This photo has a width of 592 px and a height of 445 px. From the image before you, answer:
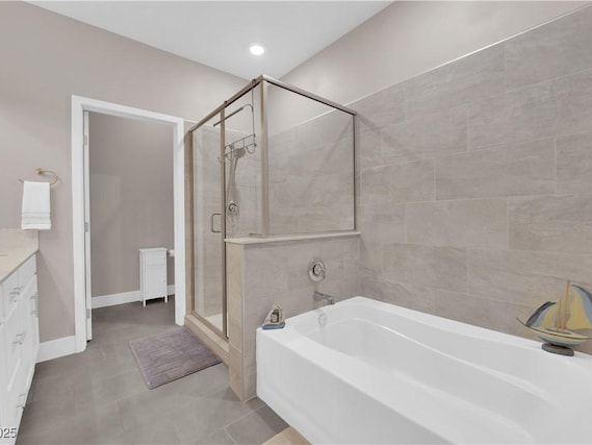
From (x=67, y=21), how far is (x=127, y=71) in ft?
1.74

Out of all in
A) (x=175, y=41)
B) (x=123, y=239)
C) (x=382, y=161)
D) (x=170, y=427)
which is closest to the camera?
(x=170, y=427)

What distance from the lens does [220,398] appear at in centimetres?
182

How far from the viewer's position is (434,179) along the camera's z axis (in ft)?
6.44

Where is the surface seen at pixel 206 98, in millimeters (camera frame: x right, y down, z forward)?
(-1028, -1416, 3145)

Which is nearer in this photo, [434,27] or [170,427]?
[170,427]

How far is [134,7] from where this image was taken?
227cm

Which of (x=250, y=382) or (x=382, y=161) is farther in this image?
(x=382, y=161)

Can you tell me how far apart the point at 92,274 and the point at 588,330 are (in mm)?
4591

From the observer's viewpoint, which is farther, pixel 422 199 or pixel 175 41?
pixel 175 41

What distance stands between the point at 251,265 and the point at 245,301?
0.23m

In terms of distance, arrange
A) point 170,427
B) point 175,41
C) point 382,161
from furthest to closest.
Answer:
point 175,41 > point 382,161 > point 170,427

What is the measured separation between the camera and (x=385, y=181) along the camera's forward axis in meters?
2.26

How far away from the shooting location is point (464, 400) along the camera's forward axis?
1564 millimetres

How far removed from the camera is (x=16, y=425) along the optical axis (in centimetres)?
131

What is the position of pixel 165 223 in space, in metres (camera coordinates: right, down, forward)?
(-1.92, 0.02, 4.03)

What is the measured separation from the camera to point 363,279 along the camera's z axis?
245 cm

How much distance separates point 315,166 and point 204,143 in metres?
1.19

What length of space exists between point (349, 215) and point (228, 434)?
1.80 metres

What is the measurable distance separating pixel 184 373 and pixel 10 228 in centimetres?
175

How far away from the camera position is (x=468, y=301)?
183 centimetres

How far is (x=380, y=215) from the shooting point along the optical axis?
7.59 feet

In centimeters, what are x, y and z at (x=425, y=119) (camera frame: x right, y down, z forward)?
(92, -74, 201)
